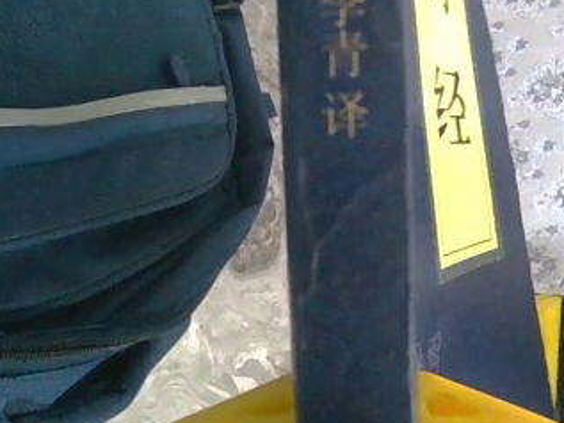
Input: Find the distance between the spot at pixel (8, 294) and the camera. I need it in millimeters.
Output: About 293 millimeters.
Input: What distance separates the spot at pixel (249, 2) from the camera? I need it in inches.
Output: About 25.4 inches.
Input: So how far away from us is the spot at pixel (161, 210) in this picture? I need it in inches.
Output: About 13.7 inches.
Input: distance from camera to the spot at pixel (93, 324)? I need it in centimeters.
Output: About 31.4 centimeters.
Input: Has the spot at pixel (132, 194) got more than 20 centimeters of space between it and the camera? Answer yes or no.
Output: Yes.
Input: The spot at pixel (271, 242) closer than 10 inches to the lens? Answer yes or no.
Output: No.
